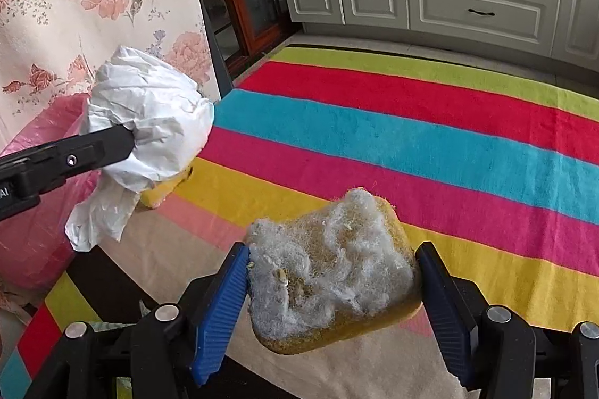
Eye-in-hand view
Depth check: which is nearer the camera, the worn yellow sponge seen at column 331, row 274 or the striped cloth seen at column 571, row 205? Going with the worn yellow sponge.
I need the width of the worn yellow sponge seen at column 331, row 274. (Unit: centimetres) Somewhere near 5.9 centimetres.
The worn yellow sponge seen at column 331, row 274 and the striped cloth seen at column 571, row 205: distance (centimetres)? I'd say 20.0 centimetres.
